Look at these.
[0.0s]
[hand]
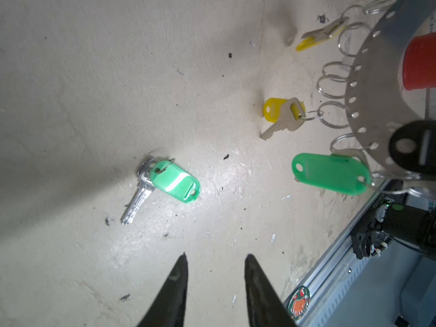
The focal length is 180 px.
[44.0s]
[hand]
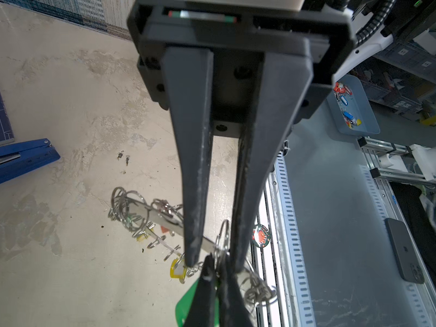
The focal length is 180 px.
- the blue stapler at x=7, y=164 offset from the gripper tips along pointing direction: 21.6 centimeters
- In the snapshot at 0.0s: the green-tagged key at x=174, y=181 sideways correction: Left by 3.2 centimeters
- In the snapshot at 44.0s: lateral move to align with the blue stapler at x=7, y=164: Left by 35.1 centimeters
